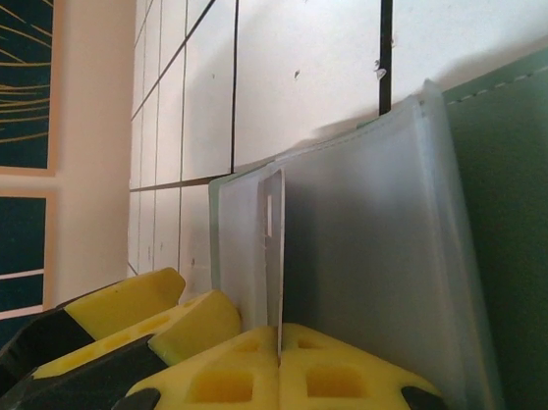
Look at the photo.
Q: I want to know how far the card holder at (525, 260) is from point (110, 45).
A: 25.5 inches
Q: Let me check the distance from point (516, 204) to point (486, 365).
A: 1.0 inches
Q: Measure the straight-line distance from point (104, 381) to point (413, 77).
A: 4.2 inches
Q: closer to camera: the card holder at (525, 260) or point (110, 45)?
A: the card holder at (525, 260)
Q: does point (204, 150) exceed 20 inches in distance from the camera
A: no
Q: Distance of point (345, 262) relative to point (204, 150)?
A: 5.7 inches
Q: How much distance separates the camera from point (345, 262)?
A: 3.7 inches
